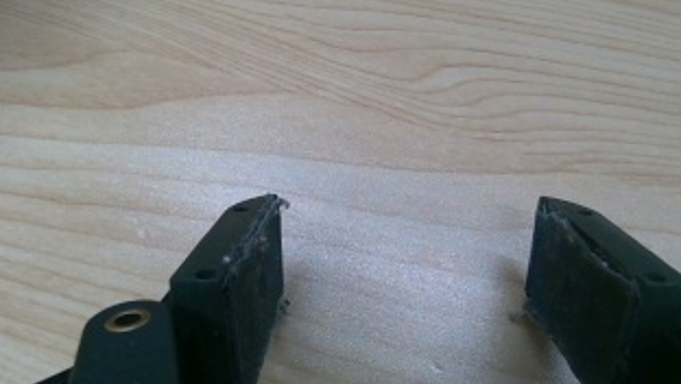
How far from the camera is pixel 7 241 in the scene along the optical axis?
0.385 feet

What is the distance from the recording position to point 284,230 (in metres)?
0.12

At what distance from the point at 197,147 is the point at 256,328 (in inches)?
2.68

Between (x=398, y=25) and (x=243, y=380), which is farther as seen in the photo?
(x=398, y=25)

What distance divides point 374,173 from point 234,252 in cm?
5.8

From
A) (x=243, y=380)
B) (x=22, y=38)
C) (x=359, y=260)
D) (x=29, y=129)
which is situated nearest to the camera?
(x=243, y=380)

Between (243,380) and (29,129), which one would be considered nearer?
(243,380)

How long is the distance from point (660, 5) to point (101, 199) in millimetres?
181

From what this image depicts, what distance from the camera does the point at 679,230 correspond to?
0.11m

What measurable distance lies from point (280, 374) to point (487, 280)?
5.0 cm

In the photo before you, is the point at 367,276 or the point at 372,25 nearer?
the point at 367,276

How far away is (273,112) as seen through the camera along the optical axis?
13.5 centimetres

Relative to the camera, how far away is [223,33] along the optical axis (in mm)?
153

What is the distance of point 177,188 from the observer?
0.404ft

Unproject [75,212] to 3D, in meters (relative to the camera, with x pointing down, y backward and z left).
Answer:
(0.005, -0.121, 0.065)

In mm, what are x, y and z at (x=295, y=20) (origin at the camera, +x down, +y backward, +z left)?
(-55, -155, 14)

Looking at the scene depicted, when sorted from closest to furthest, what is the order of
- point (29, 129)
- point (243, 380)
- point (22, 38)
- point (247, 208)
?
point (243, 380), point (247, 208), point (29, 129), point (22, 38)

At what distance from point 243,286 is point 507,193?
0.07 meters

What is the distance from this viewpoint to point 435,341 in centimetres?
9.9

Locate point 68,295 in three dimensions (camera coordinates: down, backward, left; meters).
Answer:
(0.023, -0.109, 0.061)

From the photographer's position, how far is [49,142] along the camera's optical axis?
133mm

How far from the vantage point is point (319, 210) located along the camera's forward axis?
0.386ft

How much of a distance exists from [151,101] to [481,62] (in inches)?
3.82
